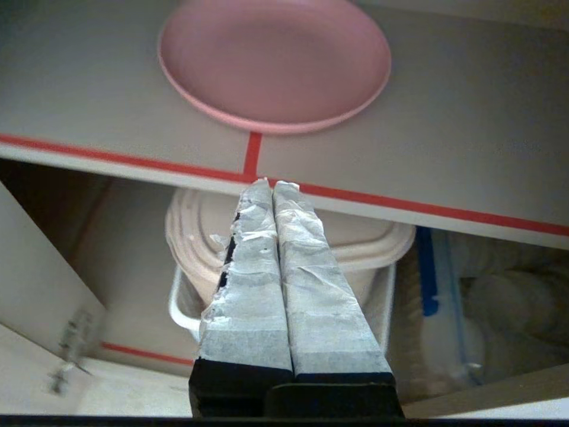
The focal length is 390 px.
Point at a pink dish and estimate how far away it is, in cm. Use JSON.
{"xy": [277, 64], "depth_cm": 34.7}
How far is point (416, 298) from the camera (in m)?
0.515
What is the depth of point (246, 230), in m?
0.101
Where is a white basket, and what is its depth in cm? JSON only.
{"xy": [184, 301], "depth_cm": 46.5}
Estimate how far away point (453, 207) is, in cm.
28.7
